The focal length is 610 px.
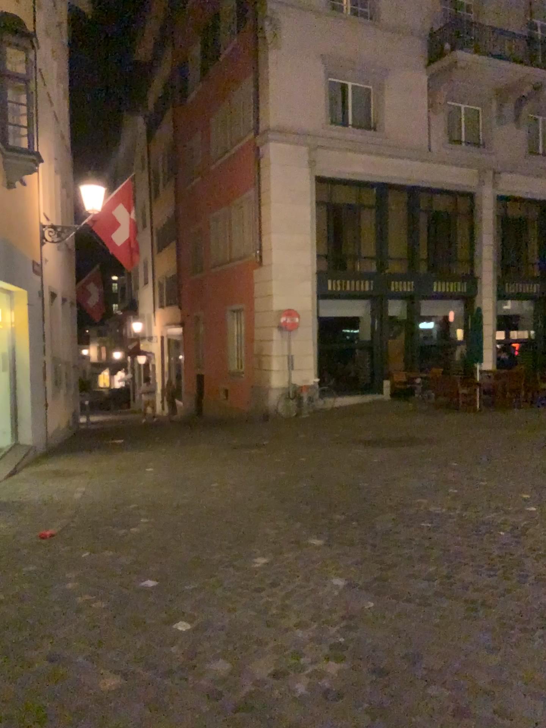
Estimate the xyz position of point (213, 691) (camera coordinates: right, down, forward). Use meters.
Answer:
(-0.26, 1.47, 2.66)

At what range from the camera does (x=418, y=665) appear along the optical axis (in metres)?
2.83

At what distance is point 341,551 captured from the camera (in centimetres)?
435

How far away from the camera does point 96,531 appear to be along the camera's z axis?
4.92 meters

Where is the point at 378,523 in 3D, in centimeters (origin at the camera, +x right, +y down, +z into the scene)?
(87, 137, 497)

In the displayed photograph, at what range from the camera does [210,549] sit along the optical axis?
448 centimetres

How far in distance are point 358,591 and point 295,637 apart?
667 mm

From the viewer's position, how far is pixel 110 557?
4.32 metres

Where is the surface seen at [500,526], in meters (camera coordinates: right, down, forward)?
(1.80, 1.34, 4.79)

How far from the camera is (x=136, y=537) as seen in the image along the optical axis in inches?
188

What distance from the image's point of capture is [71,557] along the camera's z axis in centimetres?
434

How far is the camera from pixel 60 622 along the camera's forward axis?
3342mm

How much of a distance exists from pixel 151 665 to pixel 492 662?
1.60 metres

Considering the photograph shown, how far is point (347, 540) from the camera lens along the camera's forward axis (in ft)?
15.1
